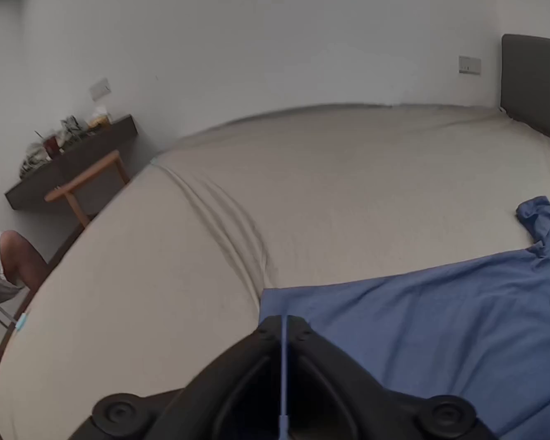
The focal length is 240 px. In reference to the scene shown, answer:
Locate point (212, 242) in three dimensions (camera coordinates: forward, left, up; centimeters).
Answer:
(43.7, 11.8, -4.3)

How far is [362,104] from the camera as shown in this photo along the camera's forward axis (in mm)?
1087

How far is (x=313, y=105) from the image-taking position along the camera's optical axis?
1.13m

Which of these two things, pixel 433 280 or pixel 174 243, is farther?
pixel 174 243

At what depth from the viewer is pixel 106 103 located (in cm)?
113.3

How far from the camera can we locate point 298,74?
1027mm

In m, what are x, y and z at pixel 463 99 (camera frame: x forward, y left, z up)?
(0.958, -1.098, 0.707)

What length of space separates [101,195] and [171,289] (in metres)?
1.29

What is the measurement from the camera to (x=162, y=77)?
1.05m

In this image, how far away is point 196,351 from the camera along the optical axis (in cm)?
26.6

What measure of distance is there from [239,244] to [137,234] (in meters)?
0.30

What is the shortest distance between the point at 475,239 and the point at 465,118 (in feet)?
2.85

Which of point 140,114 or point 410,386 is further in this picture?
point 140,114

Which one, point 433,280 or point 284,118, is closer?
point 433,280

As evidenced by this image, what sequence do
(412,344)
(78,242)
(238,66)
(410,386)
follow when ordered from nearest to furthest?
(410,386) → (412,344) → (78,242) → (238,66)

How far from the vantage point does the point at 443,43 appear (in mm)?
794

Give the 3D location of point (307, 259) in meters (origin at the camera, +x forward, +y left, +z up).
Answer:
(0.357, -0.050, -0.061)

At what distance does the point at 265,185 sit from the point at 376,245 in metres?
0.31

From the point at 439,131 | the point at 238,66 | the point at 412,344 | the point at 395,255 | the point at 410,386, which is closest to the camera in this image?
the point at 410,386

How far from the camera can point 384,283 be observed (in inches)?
11.37

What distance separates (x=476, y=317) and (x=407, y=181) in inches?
13.31

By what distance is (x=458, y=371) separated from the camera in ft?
0.56

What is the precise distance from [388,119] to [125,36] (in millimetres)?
1468
